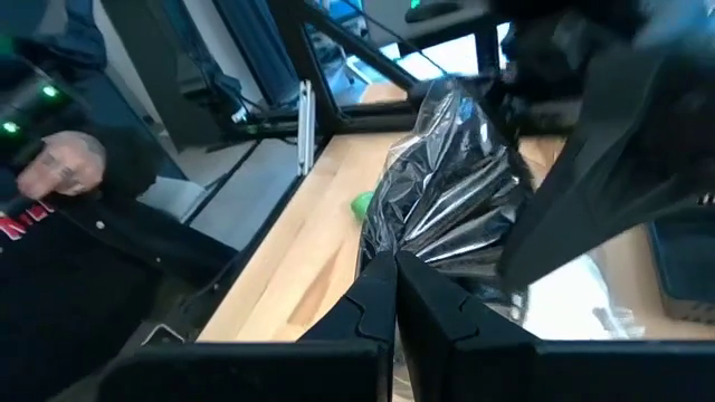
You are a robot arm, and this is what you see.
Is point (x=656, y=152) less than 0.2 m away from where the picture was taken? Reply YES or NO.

YES

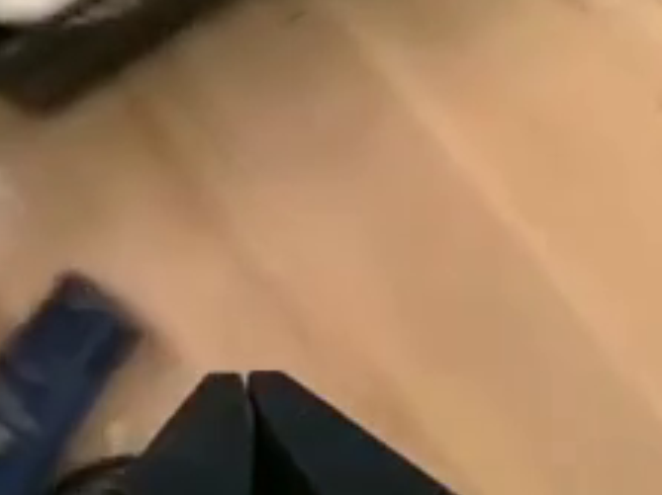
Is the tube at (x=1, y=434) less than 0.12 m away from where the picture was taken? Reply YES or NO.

NO

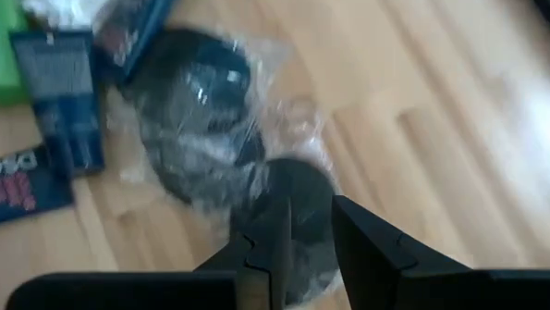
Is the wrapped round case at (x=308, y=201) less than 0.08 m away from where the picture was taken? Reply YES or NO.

NO

